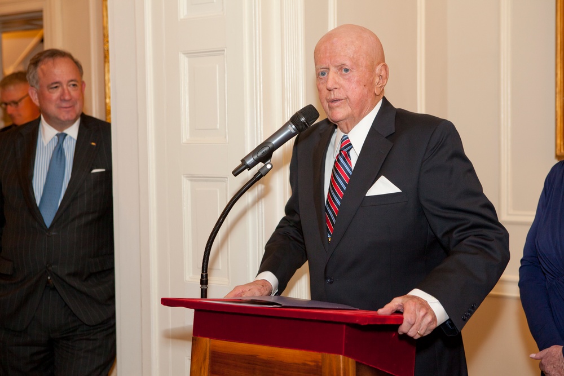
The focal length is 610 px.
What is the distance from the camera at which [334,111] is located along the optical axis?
6.40ft

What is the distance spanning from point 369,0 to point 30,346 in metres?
2.42

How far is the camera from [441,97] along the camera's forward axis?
3.51 meters

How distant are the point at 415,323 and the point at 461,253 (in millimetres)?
293

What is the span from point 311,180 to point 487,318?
6.22 ft

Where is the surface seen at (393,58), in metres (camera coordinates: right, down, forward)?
(0.60, -0.69, 3.24)

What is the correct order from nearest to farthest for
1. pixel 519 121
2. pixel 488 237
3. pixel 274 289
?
pixel 488 237 → pixel 274 289 → pixel 519 121

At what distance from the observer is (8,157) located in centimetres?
316

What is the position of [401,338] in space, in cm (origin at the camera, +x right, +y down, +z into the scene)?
(30, 38, 154)

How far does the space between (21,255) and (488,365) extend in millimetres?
2572

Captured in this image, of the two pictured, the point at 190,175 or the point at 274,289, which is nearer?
the point at 274,289

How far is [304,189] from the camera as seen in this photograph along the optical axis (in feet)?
6.76

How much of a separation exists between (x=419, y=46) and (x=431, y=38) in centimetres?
8

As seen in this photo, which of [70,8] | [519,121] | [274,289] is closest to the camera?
[274,289]

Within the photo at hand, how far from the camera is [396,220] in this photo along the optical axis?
5.98ft

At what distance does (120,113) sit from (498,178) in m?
2.05

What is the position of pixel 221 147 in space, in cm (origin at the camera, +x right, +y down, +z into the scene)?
(-26, -17, 264)

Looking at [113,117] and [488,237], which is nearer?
[488,237]

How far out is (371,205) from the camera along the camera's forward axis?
6.01ft

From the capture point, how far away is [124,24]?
283cm

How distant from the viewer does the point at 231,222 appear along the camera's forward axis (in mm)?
2648

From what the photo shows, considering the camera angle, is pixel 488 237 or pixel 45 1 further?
pixel 45 1

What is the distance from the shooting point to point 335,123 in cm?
207
